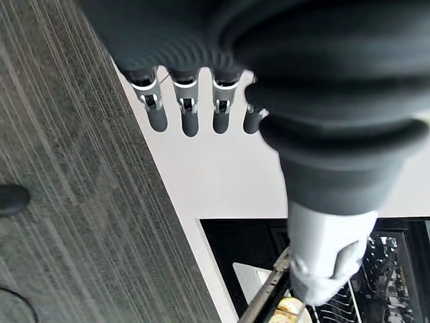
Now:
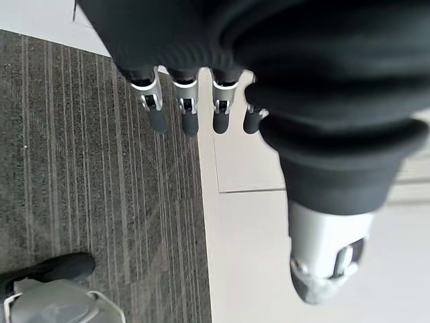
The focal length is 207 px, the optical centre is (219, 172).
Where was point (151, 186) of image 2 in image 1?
[66, 106]
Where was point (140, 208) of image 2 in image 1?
[61, 130]
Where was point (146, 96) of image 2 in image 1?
on the gripper
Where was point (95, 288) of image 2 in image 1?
[38, 213]
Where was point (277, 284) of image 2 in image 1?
[214, 158]
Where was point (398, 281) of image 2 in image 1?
hidden
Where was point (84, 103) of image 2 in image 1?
out of view
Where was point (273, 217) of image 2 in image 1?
hidden
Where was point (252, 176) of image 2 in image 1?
hidden
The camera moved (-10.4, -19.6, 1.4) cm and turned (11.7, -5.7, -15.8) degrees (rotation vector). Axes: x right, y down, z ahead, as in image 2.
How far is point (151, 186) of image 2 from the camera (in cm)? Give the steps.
In image 1: (66, 106)
Lens distortion: small
Without the rotation = (66, 106) rotated by (-11.7, 5.7, 15.8) degrees = (118, 121)
Disparity in y = 121 − 186 = -65 px
Pixels from centre = 121 − 172 = -51 px
Depth = (focal length × move down − pixels from centre × move ahead) / disparity = (207 × (-19.6) − (-51) × 1.4) / (-65) = (-4057.2 − (-71.4)) / (-65) = -3985.8 / (-65) = 61.3 cm
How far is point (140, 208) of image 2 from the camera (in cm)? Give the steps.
In image 1: (61, 130)
Lens distortion: small
Without the rotation = (61, 130) rotated by (-11.7, 5.7, 15.8) degrees = (106, 139)
Disparity in y = 139 − 208 = -69 px
Pixels from centre = 139 − 172 = -33 px
Depth = (focal length × move down − pixels from centre × move ahead) / disparity = (207 × (-19.6) − (-33) × 1.4) / (-69) = (-4057.2 − (-46.2)) / (-69) = -4011 / (-69) = 58.1 cm
